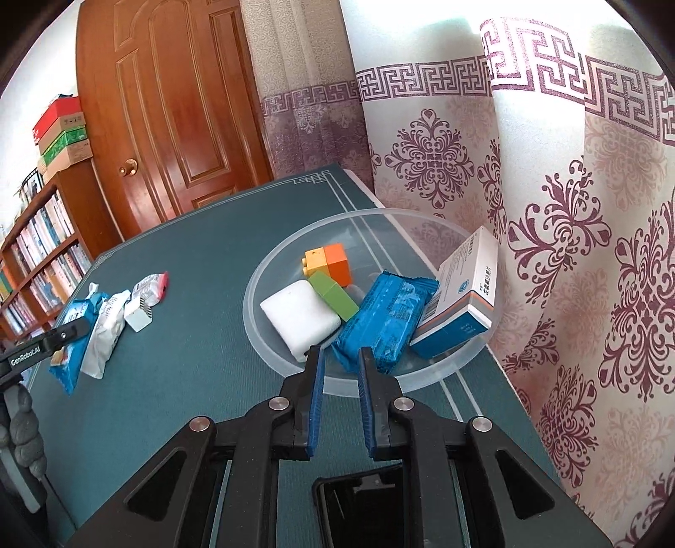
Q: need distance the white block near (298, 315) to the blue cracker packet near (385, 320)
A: ~6.5 centimeters
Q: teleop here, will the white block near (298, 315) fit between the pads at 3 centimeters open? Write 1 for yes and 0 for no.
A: 0
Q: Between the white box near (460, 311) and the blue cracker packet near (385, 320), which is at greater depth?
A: It would be the blue cracker packet.
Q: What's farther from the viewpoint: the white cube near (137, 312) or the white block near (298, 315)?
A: My answer is the white cube.
